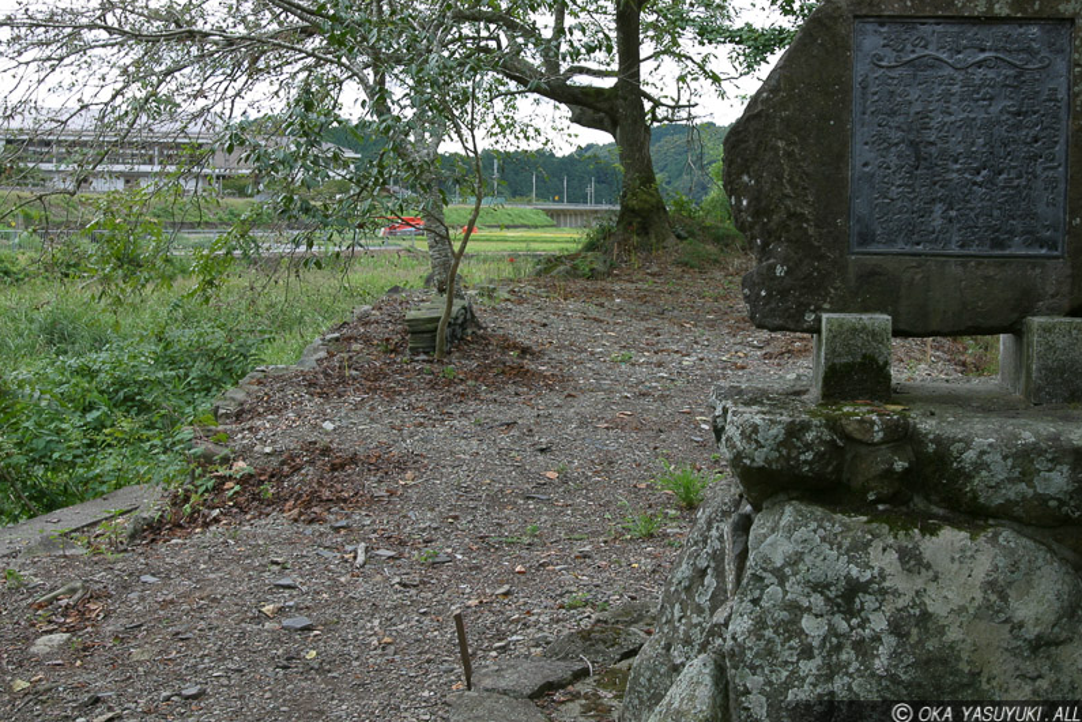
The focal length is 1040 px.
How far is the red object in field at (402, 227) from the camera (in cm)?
768.0
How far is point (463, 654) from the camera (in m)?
3.64
